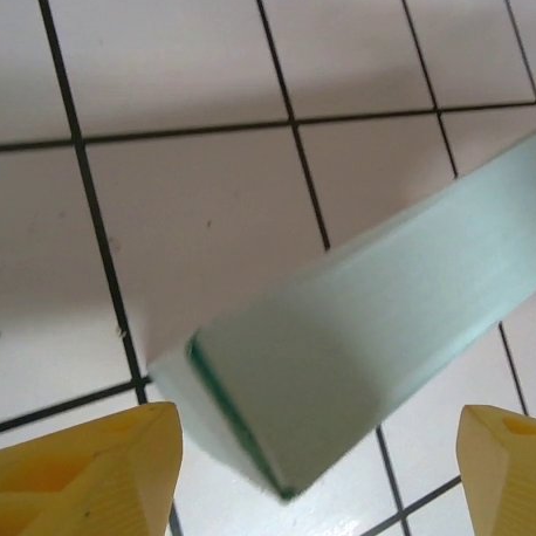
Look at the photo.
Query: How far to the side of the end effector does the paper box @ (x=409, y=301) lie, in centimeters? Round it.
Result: right 2 centimeters
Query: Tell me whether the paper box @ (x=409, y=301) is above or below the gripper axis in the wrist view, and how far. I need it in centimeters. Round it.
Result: up 1 centimeter
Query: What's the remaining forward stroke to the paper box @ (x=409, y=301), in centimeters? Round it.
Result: 3 centimeters
